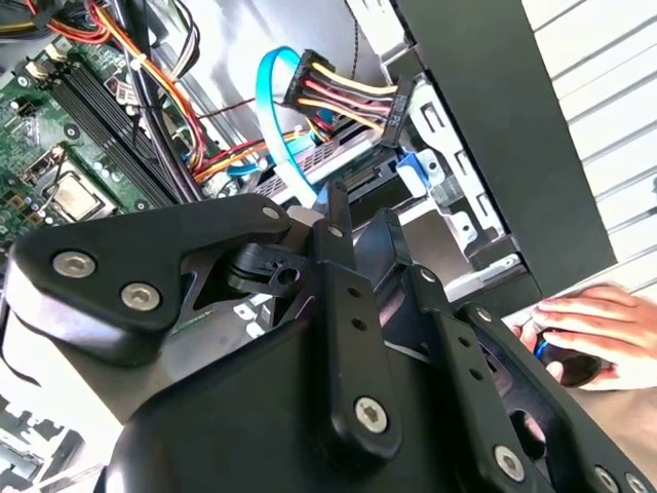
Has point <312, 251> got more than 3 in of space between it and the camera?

yes

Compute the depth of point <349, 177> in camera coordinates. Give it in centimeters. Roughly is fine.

roughly 19 cm

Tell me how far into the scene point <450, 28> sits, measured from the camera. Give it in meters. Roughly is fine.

roughly 0.14 m

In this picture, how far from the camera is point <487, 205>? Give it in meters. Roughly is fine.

roughly 0.17 m

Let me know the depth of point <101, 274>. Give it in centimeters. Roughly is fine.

roughly 7 cm

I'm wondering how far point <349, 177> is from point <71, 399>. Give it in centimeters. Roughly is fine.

roughly 15 cm

